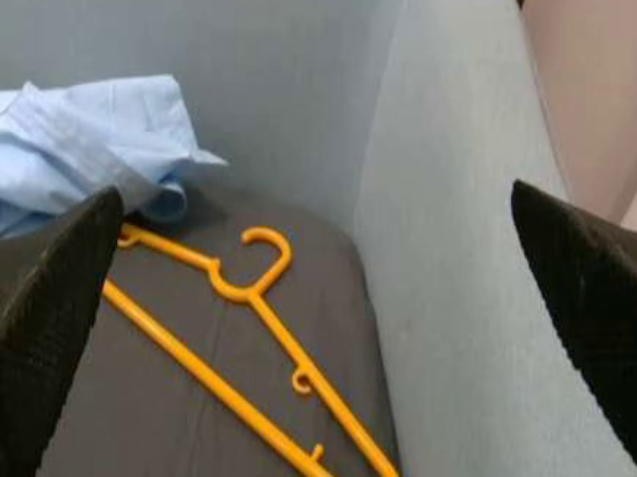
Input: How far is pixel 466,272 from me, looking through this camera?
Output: ~37.3 cm.
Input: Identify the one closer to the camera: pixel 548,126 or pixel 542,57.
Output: Pixel 548,126.
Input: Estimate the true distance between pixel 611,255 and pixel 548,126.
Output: ~37.4 cm.
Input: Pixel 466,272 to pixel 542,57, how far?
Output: ~58.0 cm.
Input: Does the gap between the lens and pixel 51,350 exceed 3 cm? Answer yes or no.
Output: Yes.
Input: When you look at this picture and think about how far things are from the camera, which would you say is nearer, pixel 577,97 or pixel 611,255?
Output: Pixel 611,255.
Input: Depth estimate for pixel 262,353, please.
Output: ~45.5 cm.
